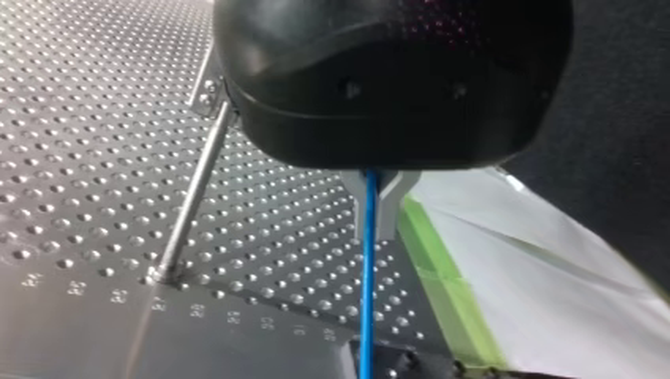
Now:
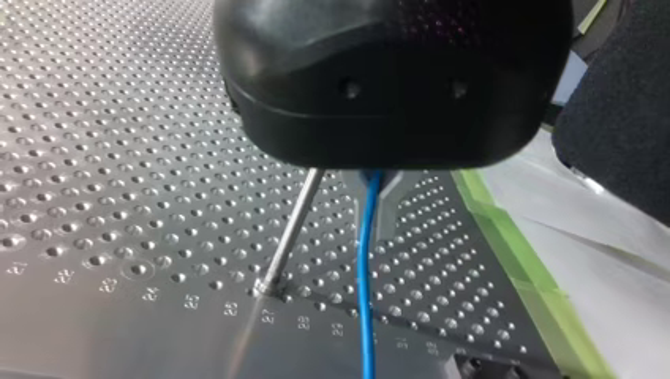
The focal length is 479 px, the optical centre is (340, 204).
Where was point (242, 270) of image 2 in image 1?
[136, 258]
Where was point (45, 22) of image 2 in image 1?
out of view
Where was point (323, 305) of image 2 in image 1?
[221, 293]
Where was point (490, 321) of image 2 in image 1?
[391, 308]
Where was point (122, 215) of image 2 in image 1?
[8, 198]
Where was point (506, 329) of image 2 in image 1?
[405, 316]
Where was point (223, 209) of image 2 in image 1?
[123, 195]
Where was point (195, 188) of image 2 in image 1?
[94, 173]
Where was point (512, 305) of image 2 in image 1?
[415, 293]
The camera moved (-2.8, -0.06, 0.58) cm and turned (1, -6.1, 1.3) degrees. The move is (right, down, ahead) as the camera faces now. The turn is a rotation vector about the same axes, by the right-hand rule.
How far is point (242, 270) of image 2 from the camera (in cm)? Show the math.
Same point in image 1: (136, 258)
Lens distortion: small
With the camera's turn undone = (136, 258) rotated by (-1, 6.1, -1.3) degrees = (195, 268)
Shift in x = 195 − 242 = -47 px
Pixels from centre = 195 − 340 = -145 px
Depth = (focal length × move right − pixels from centre × move ahead) / shift = (479 × (-2.8) − (-145) × 0.58) / (-47) = (-1341.2 − (-84.1)) / (-47) = -1257.1 / (-47) = 26.7 cm
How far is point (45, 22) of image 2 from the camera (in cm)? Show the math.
Same point in image 1: out of view, so can't triangulate
Depth by eye ≈ 45.1 cm
